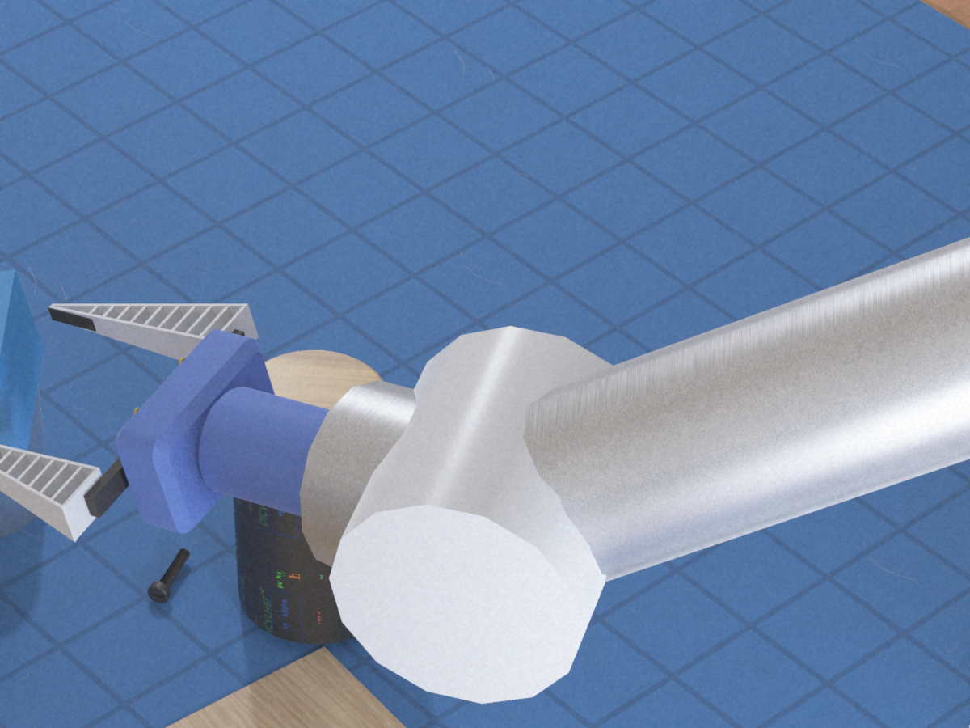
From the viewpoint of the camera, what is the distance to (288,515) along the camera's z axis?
1831mm

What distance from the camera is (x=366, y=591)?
1.519m

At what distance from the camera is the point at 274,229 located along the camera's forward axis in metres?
2.151

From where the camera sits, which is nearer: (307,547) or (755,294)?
(307,547)

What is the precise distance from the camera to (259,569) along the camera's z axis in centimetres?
186.5

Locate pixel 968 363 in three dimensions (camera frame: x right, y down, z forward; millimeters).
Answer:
(183, 0, 1435)

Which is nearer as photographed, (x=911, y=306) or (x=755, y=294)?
(x=911, y=306)

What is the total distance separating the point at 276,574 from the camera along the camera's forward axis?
186.0 centimetres

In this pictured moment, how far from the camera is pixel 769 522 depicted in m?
1.503

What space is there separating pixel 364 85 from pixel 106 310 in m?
0.578

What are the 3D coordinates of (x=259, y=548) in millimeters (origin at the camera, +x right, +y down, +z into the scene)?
(-110, 90, 1856)

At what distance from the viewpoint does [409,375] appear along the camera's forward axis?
6.737 feet

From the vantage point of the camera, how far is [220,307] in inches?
66.15

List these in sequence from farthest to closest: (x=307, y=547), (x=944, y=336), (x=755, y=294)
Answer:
(x=755, y=294) → (x=307, y=547) → (x=944, y=336)

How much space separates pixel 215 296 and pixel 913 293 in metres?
0.726

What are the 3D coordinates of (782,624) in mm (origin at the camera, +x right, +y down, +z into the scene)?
(149, 131, 1907)

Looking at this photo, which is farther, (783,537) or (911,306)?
(783,537)

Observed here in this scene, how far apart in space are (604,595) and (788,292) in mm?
266

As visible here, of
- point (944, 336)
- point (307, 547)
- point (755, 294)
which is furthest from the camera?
point (755, 294)

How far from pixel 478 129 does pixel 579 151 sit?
0.063 m

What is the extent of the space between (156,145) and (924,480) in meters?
0.512

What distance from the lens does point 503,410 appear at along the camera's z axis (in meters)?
1.521

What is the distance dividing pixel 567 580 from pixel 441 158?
749mm
